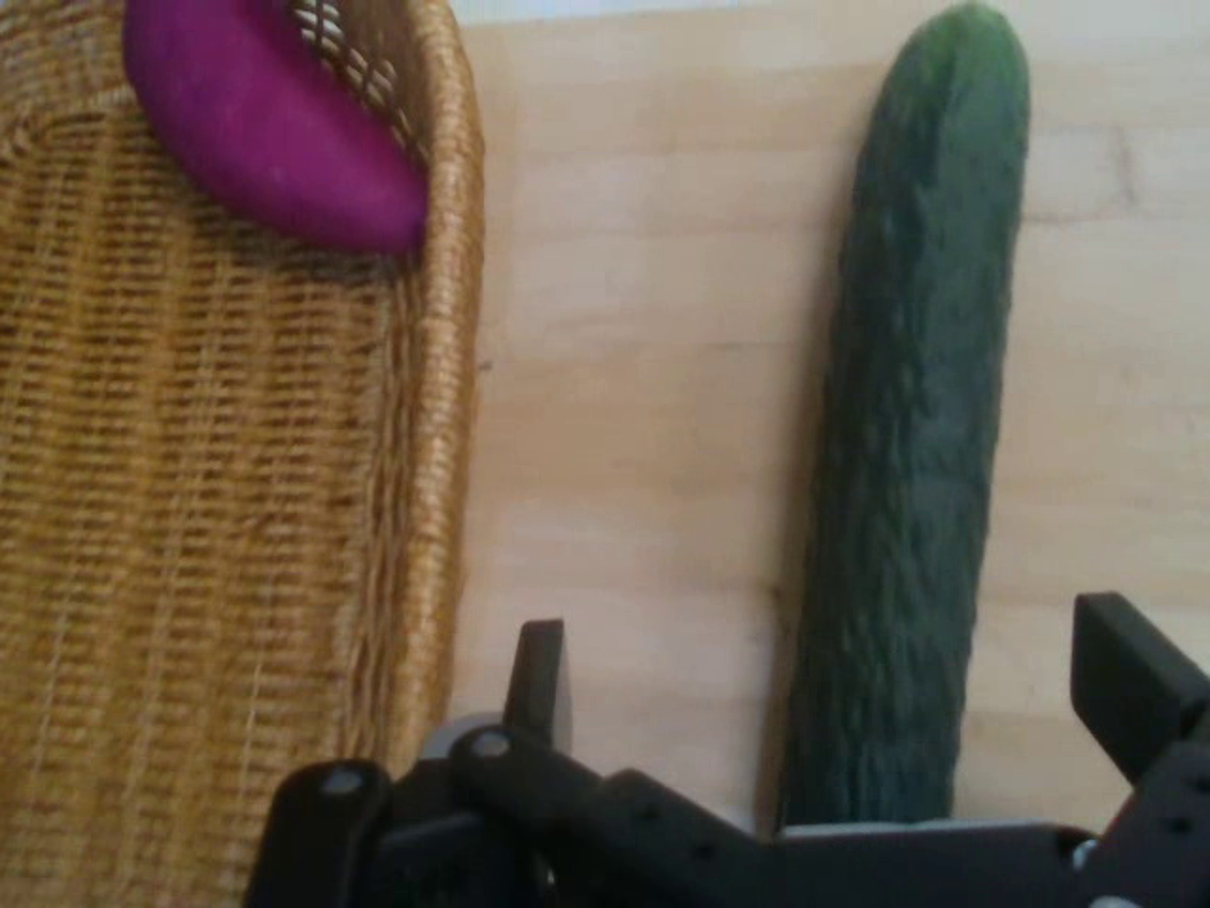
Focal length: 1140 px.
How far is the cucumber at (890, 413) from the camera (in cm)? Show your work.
True size: about 3.7 cm
Edge pixels: (823, 406), (998, 426)
Apparent size = sqrt((998 - 823)^2 + (426 - 406)^2) = 176 px
Depth = focal length * true size / apparent size = 1140 * 3.7 / 176 = 24.0 cm
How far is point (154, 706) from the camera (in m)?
0.289
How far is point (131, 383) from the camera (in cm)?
31.8
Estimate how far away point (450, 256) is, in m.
0.231
